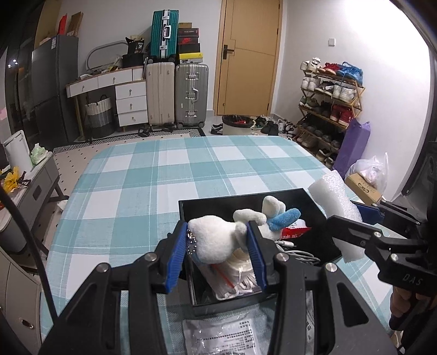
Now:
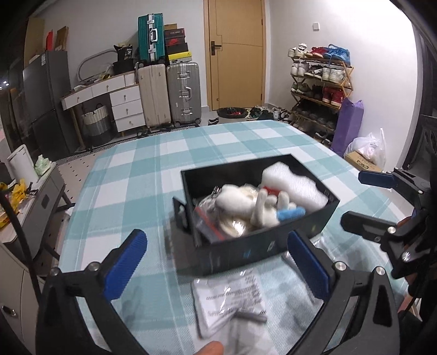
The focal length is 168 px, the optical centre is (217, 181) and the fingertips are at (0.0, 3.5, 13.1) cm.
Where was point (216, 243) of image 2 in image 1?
[212, 302]
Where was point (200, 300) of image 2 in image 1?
[191, 341]
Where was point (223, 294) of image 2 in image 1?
[215, 336]
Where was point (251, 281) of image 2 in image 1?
[245, 326]
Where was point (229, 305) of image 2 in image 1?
[220, 347]
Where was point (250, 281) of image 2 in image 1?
[244, 325]
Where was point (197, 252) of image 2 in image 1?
[192, 308]
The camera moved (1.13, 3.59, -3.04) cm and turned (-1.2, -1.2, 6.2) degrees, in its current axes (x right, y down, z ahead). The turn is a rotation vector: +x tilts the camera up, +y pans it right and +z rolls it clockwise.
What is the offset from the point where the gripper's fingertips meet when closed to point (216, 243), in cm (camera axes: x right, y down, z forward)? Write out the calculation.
Match in image 1: (212, 302)
Lens distortion: too large to triangulate
Estimated depth: about 13.4 cm
Right of the camera: about 0.0 cm
Down from the camera: about 5.2 cm
Offset = (right, down, depth) - fingertips = (0.0, 5.2, 13.4) - (0.0, 3.5, 13.1) = (0.0, 1.7, 0.3) cm
Between the fingers? maybe
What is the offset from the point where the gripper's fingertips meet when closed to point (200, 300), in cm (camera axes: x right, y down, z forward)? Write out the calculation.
Match in image 1: (191, 341)
Lens distortion: too large to triangulate
Estimated depth: about 14.2 cm
Right of the camera: about -1.7 cm
Down from the camera: about 12.4 cm
Offset = (right, down, depth) - fingertips = (-1.7, 12.4, 14.2) - (0.0, 3.5, 13.1) = (-1.7, 8.9, 1.1) cm
Between the fingers? no
